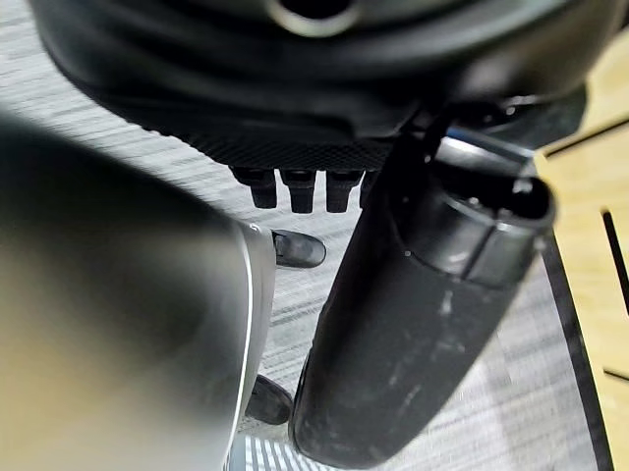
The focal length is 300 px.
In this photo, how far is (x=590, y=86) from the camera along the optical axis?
459 mm

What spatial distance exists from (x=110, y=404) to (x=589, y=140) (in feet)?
2.180

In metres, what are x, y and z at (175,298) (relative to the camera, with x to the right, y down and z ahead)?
(-0.053, 0.017, 0.103)

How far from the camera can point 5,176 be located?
2.52 inches

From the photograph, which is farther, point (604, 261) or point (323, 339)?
point (604, 261)

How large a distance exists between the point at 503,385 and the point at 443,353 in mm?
767

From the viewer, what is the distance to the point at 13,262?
0.205 feet

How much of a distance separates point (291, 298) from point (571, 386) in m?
0.683

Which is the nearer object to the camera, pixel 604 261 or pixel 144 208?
pixel 144 208

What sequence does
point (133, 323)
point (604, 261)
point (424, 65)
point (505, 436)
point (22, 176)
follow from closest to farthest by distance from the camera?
point (424, 65), point (22, 176), point (133, 323), point (604, 261), point (505, 436)

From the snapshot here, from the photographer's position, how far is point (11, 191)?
0.064 m

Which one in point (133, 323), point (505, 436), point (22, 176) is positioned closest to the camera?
point (22, 176)

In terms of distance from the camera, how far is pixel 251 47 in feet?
0.140

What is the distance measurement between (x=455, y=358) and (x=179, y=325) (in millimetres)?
89

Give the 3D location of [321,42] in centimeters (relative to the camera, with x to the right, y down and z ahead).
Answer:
(-0.1, -2.9, 4.2)

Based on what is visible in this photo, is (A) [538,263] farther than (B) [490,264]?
Yes

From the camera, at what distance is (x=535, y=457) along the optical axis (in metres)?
0.674

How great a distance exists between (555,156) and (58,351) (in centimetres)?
70.1

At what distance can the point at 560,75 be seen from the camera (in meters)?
0.045

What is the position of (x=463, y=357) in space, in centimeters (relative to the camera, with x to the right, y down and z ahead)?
(2.8, 2.3, 6.2)

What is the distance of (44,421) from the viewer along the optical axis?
0.065 m

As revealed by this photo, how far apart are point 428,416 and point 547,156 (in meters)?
0.656

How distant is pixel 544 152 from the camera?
564mm
